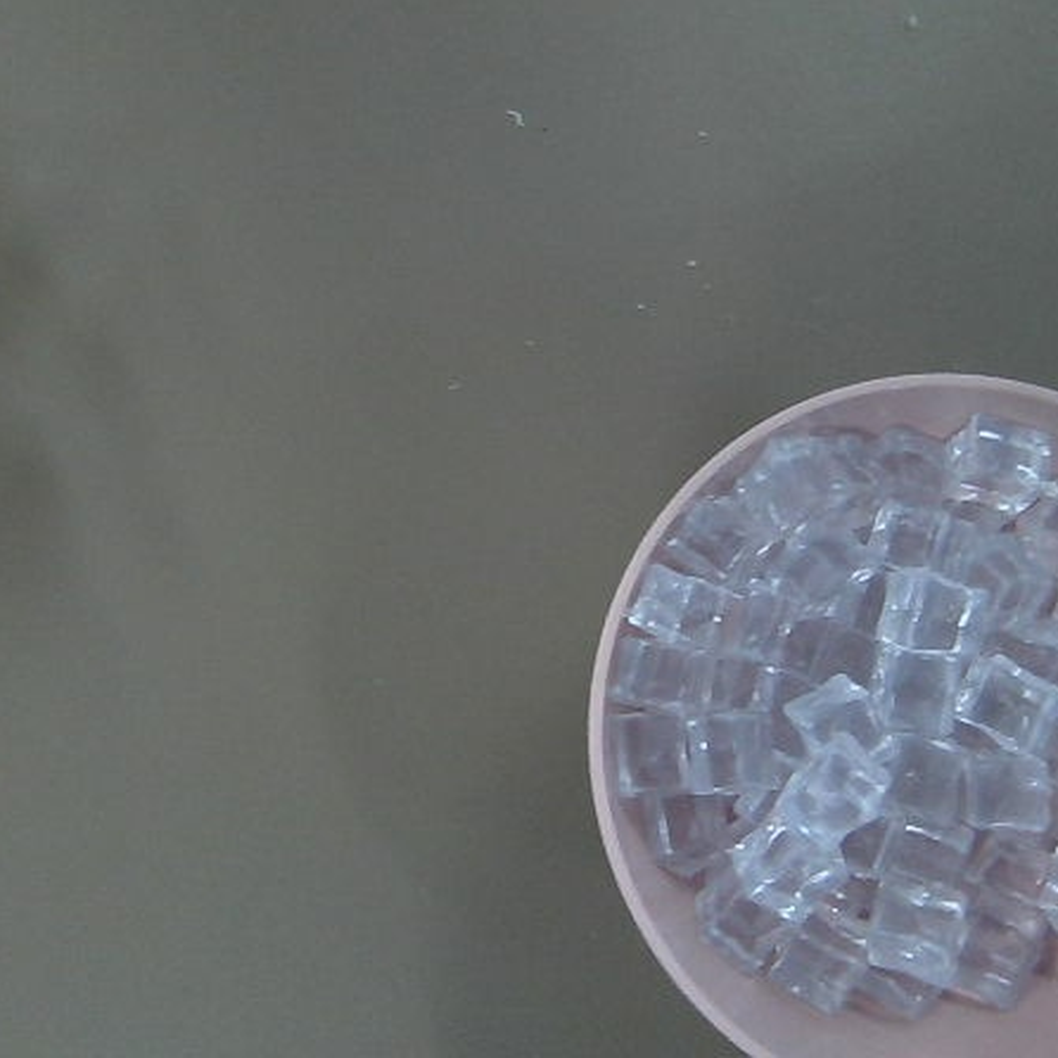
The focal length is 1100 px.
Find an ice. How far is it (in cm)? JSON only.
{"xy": [997, 459], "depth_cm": 35.1}
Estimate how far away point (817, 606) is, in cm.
35.4
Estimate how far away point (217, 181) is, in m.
0.434
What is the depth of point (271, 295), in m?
0.429
